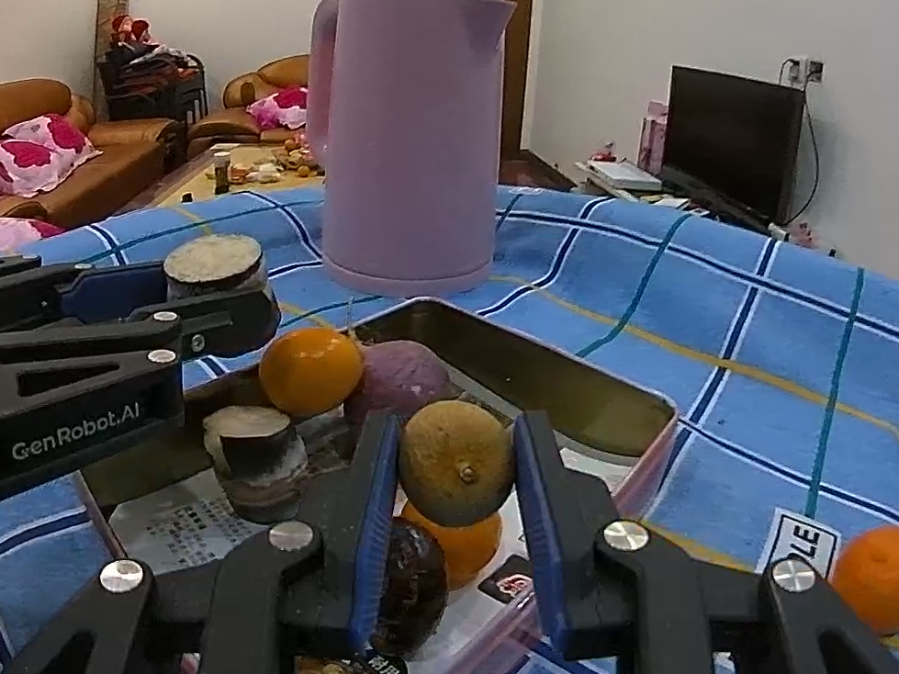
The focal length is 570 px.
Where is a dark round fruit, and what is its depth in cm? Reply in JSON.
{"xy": [411, 578], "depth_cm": 14.9}
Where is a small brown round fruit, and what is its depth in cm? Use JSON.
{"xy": [453, 462], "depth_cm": 11.0}
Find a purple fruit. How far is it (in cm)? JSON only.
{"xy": [404, 376], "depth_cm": 23.2}
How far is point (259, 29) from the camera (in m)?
3.865
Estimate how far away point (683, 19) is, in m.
2.210
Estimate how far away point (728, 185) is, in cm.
181.7
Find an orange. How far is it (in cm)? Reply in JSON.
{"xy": [882, 578], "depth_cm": 14.2}
